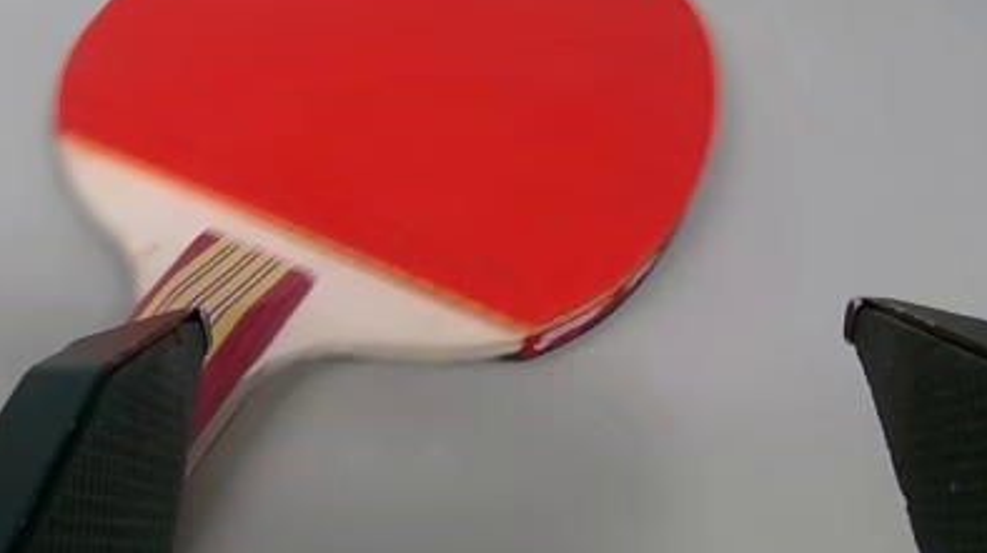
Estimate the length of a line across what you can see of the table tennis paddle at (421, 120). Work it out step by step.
Physical size ≈ 15.6 cm
Edge pixels: (99, 222), (704, 31)
Size in the image = √((704 − 99)² + (222 − 31)²) = 634 px
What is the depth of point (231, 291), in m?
0.194
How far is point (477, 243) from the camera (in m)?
0.206
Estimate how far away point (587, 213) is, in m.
0.212
